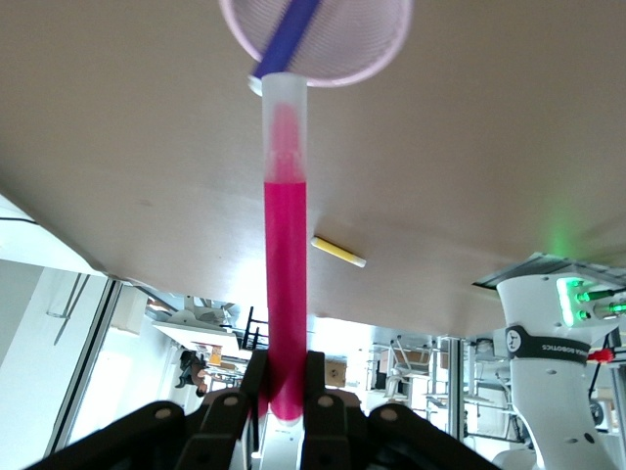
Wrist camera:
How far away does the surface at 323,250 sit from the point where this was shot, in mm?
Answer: 669 mm or so.
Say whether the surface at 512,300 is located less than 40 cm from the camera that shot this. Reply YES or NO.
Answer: NO
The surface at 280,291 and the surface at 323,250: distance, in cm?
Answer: Close to 53.0 cm.
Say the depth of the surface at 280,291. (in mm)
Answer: Maybe 140 mm.
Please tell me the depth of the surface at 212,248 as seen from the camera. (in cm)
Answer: About 78.1 cm.
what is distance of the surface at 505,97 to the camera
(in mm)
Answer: That's 318 mm.
